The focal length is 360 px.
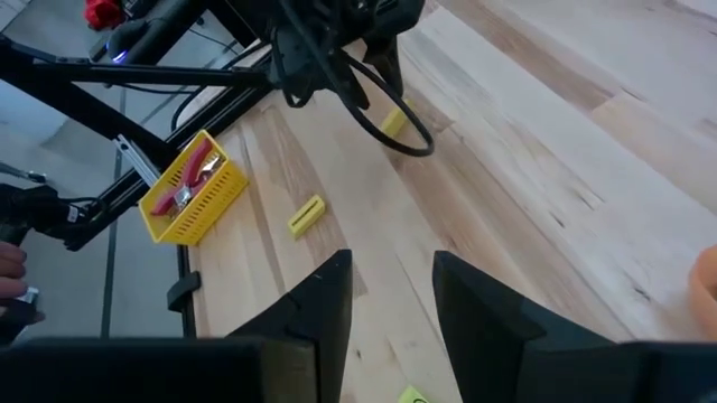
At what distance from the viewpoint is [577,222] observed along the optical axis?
0.987 feet

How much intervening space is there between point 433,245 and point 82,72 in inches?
20.50

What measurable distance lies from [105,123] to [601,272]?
663 mm

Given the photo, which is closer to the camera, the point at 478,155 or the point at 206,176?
the point at 478,155

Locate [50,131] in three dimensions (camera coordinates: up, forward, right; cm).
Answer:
(72.1, 361.2, -308.4)

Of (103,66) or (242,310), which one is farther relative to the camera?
(103,66)

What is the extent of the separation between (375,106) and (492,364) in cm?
43.9

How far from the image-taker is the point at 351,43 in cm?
33.4

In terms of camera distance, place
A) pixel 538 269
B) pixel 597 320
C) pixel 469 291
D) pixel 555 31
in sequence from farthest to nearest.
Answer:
pixel 555 31, pixel 538 269, pixel 597 320, pixel 469 291

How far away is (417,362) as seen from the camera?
313 mm

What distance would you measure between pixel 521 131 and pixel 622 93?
90mm

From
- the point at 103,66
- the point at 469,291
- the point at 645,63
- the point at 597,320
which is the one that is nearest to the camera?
the point at 469,291

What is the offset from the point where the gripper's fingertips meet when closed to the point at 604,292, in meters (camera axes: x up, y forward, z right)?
(-0.049, 0.161, 0.174)

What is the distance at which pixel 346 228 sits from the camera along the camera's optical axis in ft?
1.36

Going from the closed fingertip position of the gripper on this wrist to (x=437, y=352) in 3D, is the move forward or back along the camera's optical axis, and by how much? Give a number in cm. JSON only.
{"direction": "forward", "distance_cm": 19.9}

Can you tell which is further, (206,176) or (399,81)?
(206,176)

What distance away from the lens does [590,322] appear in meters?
0.27

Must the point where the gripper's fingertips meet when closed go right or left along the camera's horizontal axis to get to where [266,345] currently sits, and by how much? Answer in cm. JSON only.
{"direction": "left", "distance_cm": 2.0}

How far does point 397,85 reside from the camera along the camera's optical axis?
37.8cm

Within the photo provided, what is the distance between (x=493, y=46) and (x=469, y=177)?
0.17 metres

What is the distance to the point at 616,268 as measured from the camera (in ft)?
0.90

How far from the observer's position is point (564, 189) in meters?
0.32

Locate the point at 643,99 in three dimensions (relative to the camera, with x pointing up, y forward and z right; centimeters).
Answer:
(9.2, 31.8, 25.2)

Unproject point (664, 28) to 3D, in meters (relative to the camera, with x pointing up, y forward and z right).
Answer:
(0.163, 0.336, 0.286)

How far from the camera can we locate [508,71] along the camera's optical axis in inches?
15.76

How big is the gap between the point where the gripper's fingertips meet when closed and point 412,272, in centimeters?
25.0

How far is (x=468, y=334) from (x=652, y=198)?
11.49 inches
